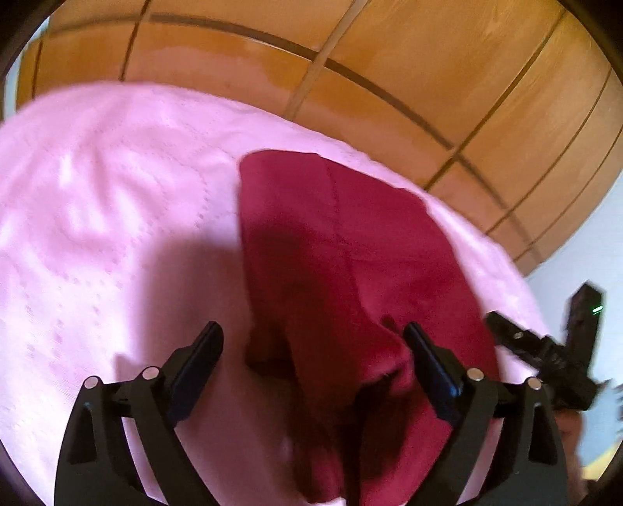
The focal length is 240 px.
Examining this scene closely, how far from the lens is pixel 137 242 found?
0.374 ft

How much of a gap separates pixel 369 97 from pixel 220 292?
1.469ft

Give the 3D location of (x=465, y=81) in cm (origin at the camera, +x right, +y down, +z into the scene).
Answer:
(32.6, -37.7, 31.7)

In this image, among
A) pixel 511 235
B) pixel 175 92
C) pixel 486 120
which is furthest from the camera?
pixel 511 235

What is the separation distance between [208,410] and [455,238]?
49.2 cm

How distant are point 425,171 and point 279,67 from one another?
404mm

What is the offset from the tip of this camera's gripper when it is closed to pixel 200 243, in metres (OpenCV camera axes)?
(-0.069, -0.045, 0.008)

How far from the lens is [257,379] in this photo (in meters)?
0.108

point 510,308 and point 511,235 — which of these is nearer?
point 510,308

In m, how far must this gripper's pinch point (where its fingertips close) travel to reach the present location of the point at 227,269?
0.059

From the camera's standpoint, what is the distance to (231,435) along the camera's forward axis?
0.083 m

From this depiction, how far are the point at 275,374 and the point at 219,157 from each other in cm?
19.5

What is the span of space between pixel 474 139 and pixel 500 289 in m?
0.368

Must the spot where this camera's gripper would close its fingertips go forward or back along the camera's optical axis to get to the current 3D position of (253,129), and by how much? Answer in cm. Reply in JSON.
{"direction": "forward", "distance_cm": 14.0}

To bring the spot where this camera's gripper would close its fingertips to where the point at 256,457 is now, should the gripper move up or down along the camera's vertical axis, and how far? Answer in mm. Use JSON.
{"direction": "down", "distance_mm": 57}

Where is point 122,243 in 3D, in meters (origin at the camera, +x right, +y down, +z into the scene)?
(-0.110, -0.010, 0.108)

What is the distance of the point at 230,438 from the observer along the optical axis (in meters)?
0.082

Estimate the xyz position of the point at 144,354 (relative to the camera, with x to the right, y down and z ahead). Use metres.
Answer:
(-0.077, 0.044, 0.085)

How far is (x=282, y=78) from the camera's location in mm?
341

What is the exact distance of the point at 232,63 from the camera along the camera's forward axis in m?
0.303

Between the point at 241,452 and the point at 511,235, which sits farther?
the point at 511,235

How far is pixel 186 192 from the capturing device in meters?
0.157

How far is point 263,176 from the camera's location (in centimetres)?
14.8

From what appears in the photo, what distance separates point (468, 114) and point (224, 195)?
1.786ft

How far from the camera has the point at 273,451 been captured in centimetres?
8.6

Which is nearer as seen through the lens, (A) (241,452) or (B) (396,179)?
(A) (241,452)

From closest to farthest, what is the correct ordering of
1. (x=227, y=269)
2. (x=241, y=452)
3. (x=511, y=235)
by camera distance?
(x=241, y=452)
(x=227, y=269)
(x=511, y=235)
